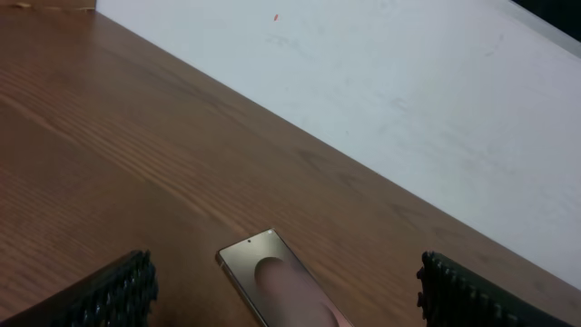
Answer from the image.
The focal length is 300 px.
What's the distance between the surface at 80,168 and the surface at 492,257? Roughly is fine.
approximately 27 in
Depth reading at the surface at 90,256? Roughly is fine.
approximately 9 in
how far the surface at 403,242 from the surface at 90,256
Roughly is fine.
approximately 16 in
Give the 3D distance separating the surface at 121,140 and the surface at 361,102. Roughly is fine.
approximately 16 in
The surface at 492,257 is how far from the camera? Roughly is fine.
approximately 23 in
